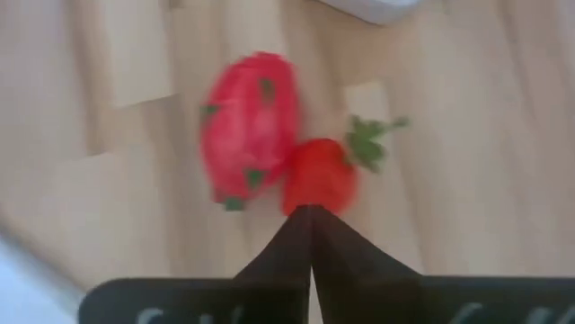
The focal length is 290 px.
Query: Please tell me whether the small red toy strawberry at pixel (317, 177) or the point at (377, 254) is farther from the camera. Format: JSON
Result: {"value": "small red toy strawberry at pixel (317, 177)"}
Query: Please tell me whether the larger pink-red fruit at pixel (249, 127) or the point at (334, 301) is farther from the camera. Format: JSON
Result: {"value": "larger pink-red fruit at pixel (249, 127)"}
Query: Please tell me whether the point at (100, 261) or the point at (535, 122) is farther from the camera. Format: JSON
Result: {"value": "point at (100, 261)"}
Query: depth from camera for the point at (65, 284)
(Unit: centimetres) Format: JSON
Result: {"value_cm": 17.7}
